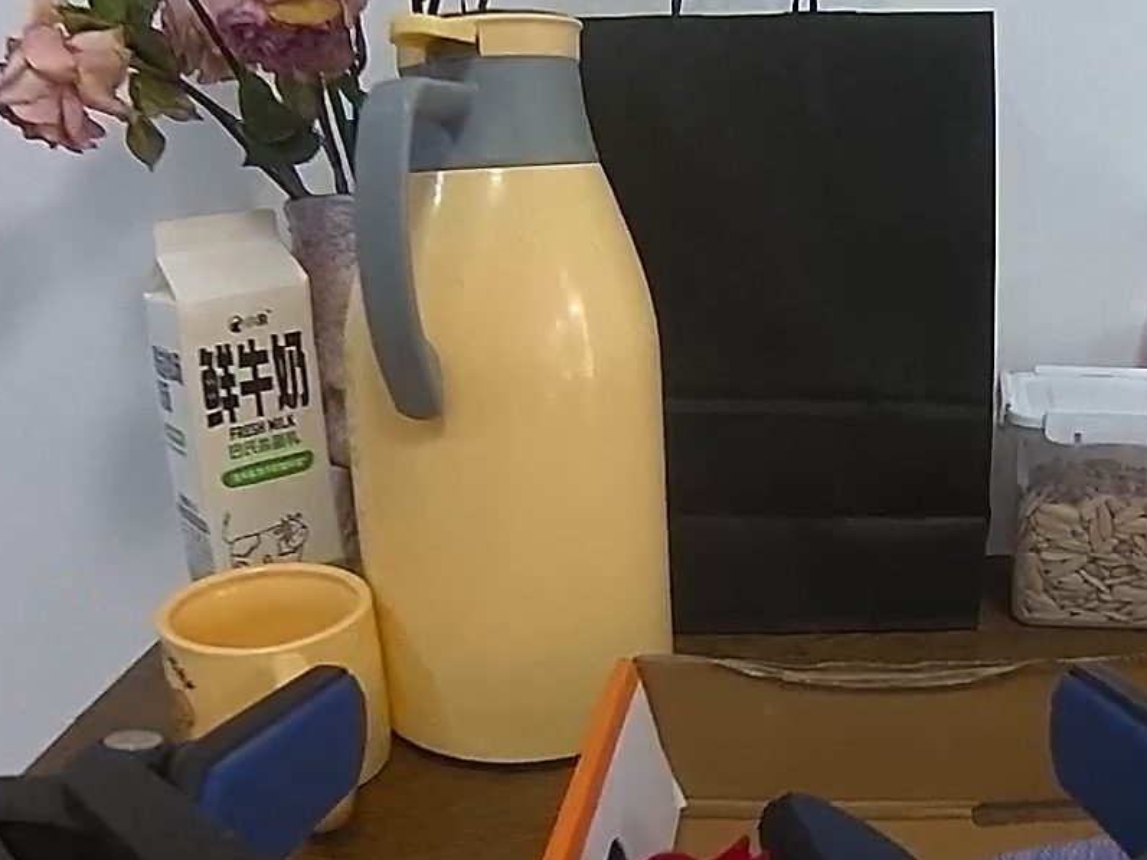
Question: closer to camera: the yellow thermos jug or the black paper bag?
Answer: yellow thermos jug

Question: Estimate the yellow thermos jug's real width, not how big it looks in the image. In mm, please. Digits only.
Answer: 130

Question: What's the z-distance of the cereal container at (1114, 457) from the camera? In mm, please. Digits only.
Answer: 536

